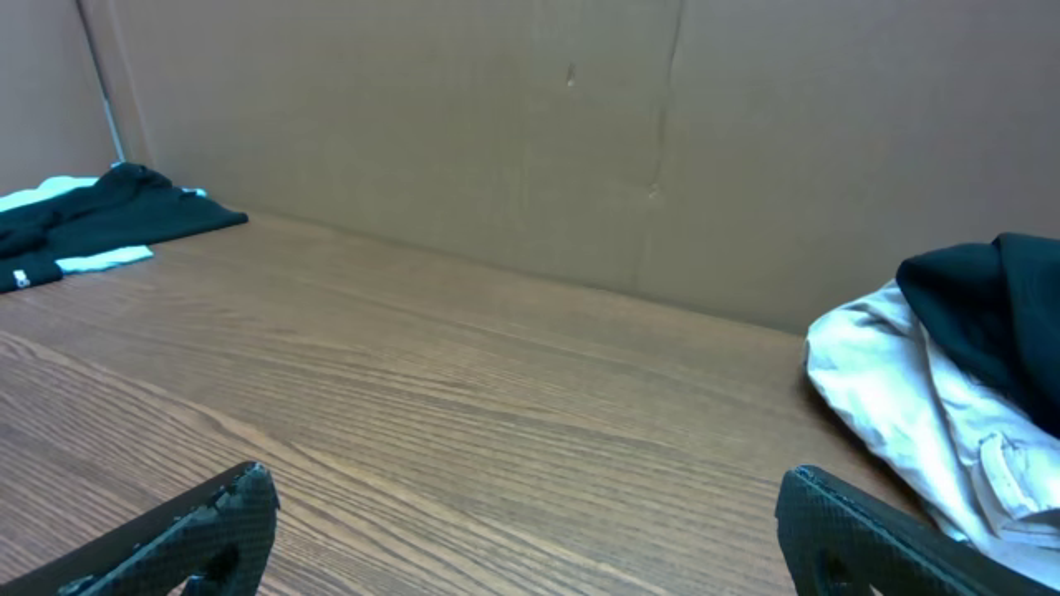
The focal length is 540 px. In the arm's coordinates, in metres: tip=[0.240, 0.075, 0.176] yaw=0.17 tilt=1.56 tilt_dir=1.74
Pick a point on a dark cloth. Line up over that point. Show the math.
Dark cloth: at (981, 288)
Going straight down, the gripper lands: below the image
Gap right in the image ≈ 0.317 m
Gap up in the image ≈ 0.260 m
Image right, in the arm's axes = (cos(yaw), sin(yaw)) = (cos(0.17), sin(0.17)) = (0.986, 0.169)
Image up, in the arm's axes = (-sin(yaw), cos(yaw)) = (-0.169, 0.986)
Move = gap right × image right + gap up × image up = 0.317 × (0.986, 0.169) + 0.260 × (-0.169, 0.986) = (0.269, 0.310) m
Goal = tip + move = (0.240, 0.075) + (0.269, 0.310) = (0.509, 0.385) m
Distance to move = √(0.269² + 0.310²) = 0.410 m
Lined up to begin with (within 0.02 m)? 0.410 ≥ 0.02, so no
